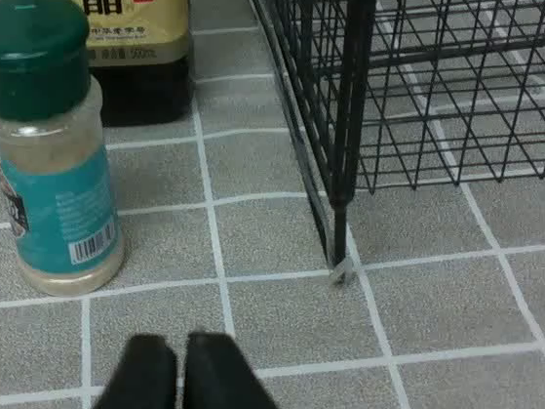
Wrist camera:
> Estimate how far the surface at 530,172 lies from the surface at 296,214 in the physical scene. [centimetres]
9.1
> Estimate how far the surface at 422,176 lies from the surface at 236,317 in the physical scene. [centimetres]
9.9
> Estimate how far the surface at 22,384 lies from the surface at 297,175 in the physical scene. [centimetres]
13.2
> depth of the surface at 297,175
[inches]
13.5
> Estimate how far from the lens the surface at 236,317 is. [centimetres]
29.2
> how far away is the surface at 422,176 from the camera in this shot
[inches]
13.6
